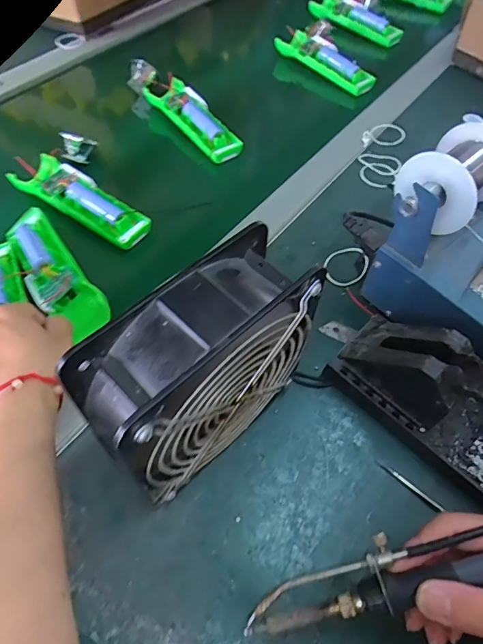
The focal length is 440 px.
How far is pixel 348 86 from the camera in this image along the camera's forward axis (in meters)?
0.67

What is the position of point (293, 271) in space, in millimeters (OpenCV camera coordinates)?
(52, -50, 438)

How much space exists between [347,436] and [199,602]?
157mm

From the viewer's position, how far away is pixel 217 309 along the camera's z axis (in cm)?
23.0

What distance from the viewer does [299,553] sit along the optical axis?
303 mm

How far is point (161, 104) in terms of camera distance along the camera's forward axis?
1.962 ft

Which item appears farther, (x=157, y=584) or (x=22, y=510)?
(x=157, y=584)

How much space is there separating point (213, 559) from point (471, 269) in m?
0.30

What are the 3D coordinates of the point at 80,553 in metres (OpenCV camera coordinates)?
(-0.108, 0.156, 0.298)

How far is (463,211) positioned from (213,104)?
994mm

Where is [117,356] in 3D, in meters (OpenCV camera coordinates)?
(-0.065, 0.018, 0.231)

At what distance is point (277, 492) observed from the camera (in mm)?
326

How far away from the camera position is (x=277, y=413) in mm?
360

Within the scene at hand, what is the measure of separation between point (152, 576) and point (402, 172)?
1.157 feet

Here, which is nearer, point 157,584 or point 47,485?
point 47,485

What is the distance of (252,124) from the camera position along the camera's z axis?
118.7cm

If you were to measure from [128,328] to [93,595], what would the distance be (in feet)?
0.60

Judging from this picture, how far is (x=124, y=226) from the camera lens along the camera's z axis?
0.46 m

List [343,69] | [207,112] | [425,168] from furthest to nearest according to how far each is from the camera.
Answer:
[343,69] > [207,112] > [425,168]

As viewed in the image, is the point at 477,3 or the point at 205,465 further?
the point at 477,3

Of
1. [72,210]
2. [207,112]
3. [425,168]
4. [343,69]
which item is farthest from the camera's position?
[343,69]

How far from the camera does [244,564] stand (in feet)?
0.98

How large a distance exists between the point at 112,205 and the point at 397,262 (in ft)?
0.95
